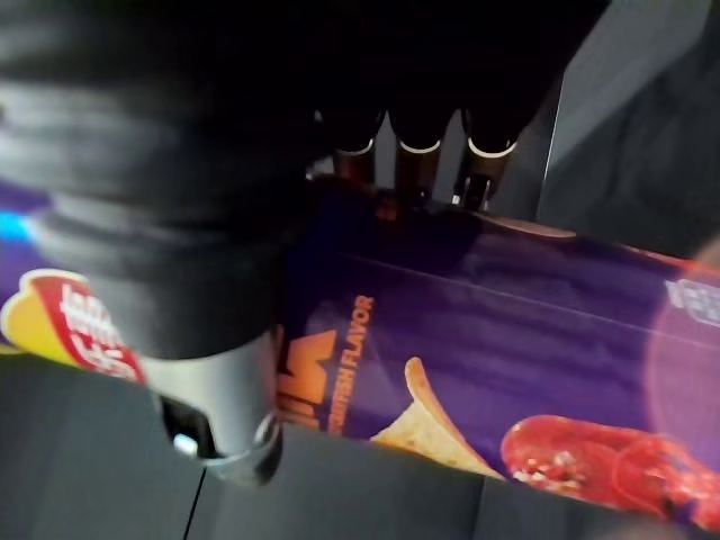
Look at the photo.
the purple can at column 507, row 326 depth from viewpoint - 3.1 inches.
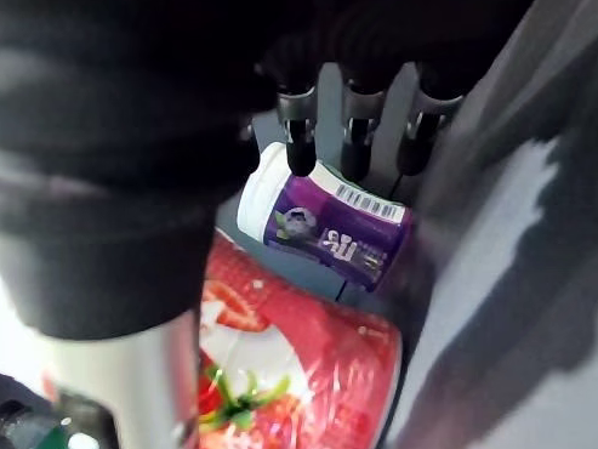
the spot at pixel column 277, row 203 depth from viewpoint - 9.8 inches.
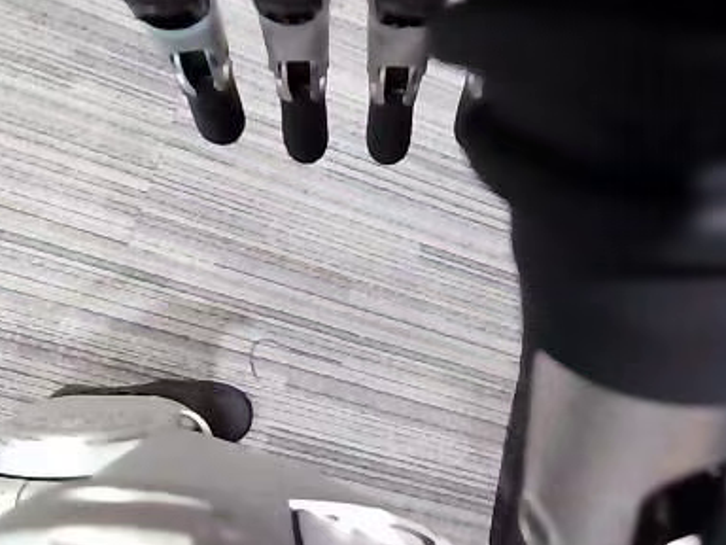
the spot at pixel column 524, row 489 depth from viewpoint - 3.7 inches.
